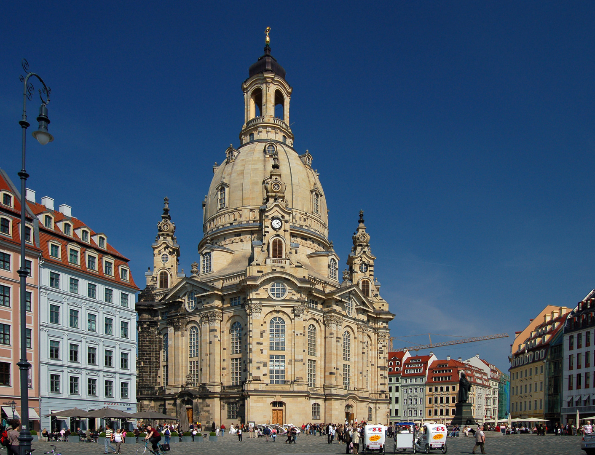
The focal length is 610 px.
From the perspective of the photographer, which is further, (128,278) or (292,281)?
(292,281)

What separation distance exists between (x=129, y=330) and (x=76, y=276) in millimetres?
9104

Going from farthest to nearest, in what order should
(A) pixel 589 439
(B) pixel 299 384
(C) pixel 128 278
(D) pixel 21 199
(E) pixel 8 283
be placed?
(B) pixel 299 384
(C) pixel 128 278
(E) pixel 8 283
(A) pixel 589 439
(D) pixel 21 199

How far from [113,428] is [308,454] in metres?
25.2

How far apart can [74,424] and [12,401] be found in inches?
383

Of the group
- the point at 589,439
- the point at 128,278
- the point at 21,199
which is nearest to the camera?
the point at 21,199

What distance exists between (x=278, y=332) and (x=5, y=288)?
116 feet

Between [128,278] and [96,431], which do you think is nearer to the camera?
[96,431]

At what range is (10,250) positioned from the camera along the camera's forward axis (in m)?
47.2

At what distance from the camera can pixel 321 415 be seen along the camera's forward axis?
7638 centimetres

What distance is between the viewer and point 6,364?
149ft

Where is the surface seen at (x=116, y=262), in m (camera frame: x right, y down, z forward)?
(-17.72, 3.44, 59.94)

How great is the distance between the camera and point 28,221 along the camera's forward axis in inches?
1939

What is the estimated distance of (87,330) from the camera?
178ft

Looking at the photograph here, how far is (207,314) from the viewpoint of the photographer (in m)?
79.1

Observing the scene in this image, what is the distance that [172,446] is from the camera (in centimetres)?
4434

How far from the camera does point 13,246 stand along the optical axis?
47281mm

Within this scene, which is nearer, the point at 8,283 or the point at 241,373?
the point at 8,283

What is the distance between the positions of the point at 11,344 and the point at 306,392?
36794mm

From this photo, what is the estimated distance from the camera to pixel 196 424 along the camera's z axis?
67.2 m

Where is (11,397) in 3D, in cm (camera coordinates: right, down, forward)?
(-2107, 1253, 4512)

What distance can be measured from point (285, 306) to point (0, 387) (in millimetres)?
36389

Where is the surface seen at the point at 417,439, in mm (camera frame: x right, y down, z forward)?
(7099, 12520, 36125)
